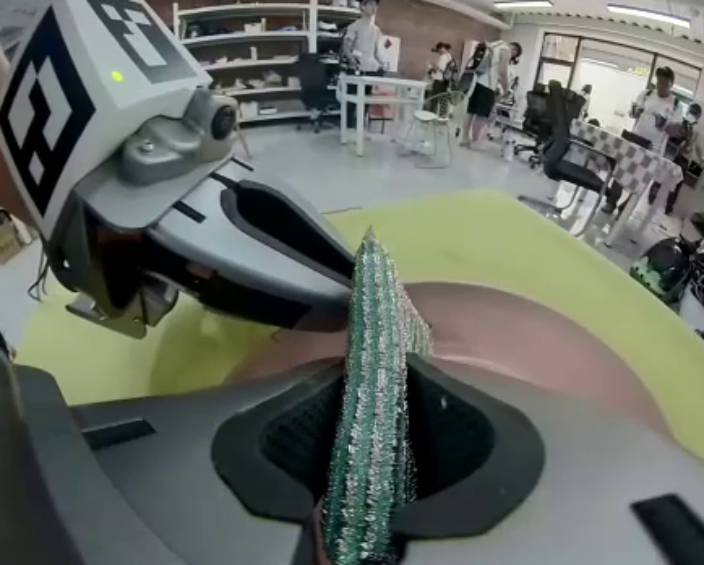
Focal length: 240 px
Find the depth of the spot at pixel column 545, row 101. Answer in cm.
228.6
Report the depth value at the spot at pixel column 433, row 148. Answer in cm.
255.6
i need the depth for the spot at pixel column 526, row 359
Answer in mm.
144
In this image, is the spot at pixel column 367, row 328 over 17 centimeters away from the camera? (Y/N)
N.
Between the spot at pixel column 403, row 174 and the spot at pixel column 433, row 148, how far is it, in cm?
86.0
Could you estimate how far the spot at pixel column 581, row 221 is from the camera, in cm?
156.0
